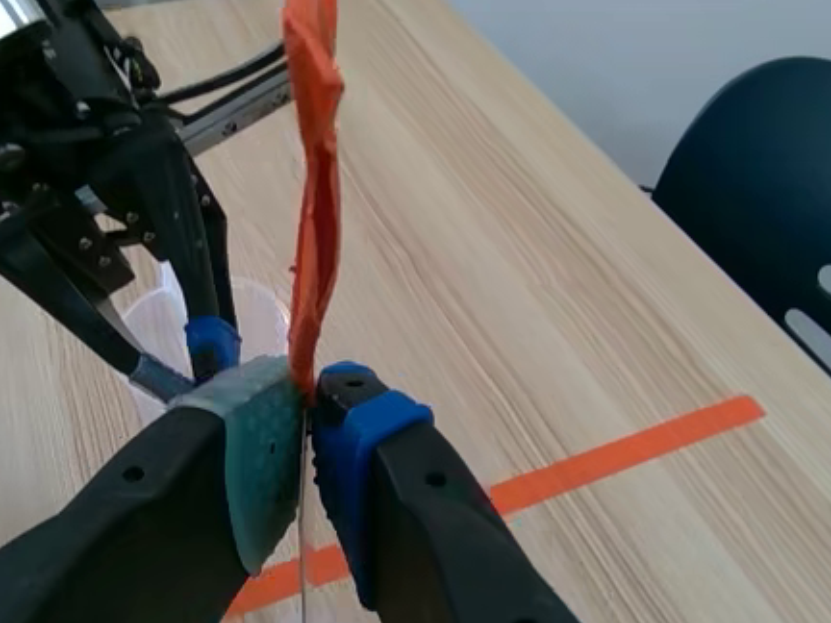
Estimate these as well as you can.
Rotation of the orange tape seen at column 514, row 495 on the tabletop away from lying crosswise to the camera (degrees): 24
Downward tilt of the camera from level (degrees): 46
